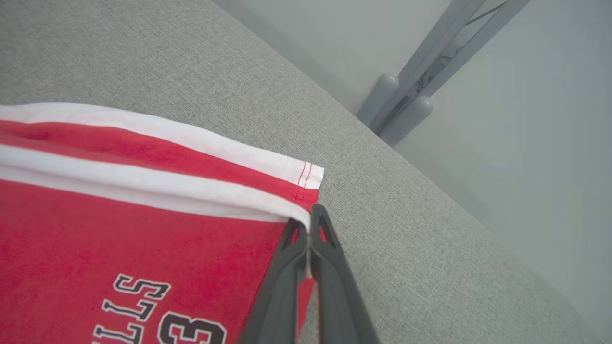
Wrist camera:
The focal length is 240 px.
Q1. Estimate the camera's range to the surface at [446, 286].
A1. ~19.9 cm

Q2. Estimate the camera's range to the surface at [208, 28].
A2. ~26.8 cm

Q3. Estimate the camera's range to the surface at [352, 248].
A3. ~19.1 cm

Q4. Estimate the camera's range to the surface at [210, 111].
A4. ~21.4 cm

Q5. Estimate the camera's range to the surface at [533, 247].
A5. ~44.0 cm

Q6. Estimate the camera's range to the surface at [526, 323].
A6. ~20.4 cm

